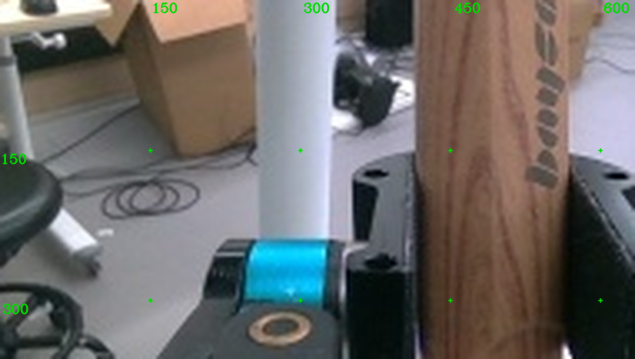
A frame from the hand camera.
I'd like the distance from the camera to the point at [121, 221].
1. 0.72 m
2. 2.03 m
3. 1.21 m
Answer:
2
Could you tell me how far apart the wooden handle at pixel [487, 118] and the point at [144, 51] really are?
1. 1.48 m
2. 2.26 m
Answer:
2
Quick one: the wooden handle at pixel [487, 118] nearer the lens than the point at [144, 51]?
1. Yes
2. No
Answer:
1
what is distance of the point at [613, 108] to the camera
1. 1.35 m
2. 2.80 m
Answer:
2
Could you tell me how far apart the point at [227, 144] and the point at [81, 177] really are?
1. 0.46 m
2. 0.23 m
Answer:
1
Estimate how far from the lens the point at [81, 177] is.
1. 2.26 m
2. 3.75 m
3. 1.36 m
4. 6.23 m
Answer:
1
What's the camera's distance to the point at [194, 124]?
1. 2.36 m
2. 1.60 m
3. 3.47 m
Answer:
1
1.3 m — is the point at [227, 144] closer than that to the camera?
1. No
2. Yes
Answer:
1
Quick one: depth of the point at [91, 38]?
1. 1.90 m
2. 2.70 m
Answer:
2
